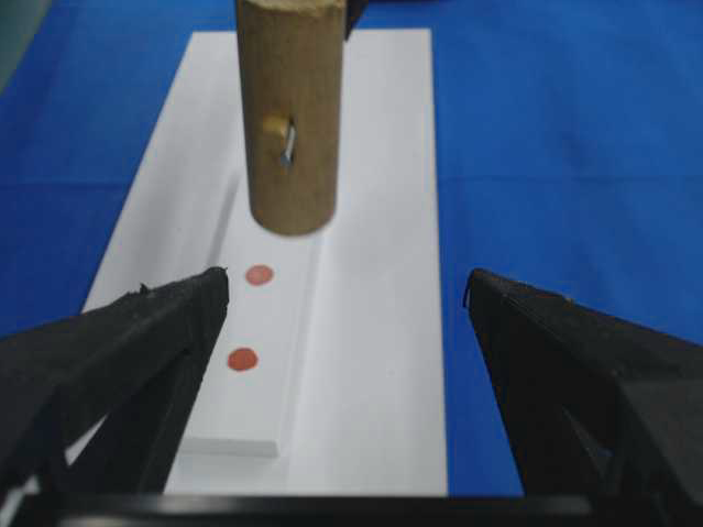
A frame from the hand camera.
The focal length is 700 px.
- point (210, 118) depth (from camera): 553 millimeters
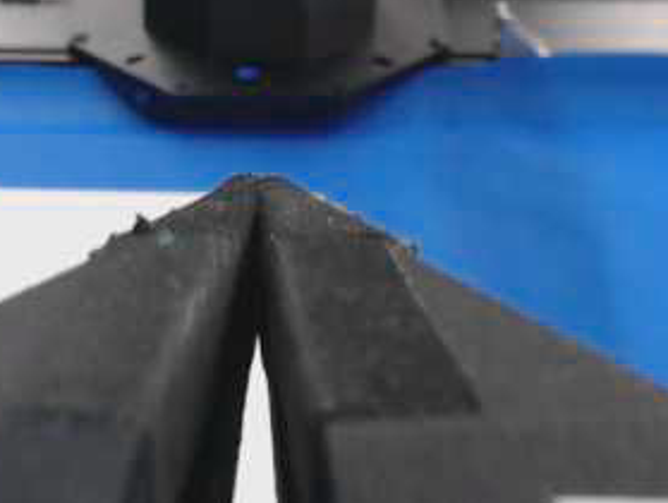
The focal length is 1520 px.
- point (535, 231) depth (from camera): 672 millimeters
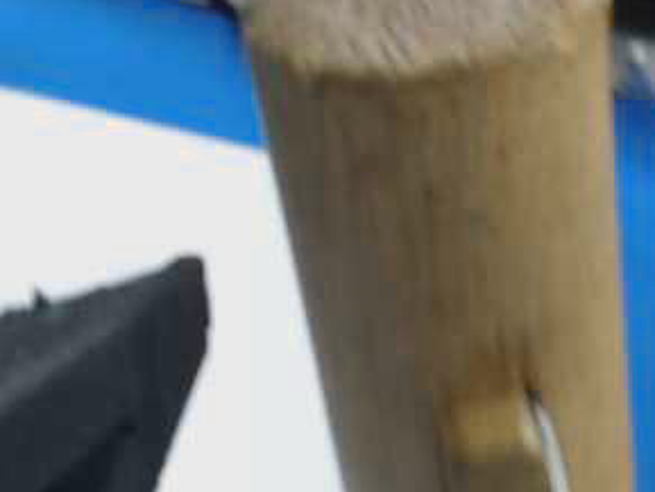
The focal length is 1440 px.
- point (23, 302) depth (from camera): 531 millimeters
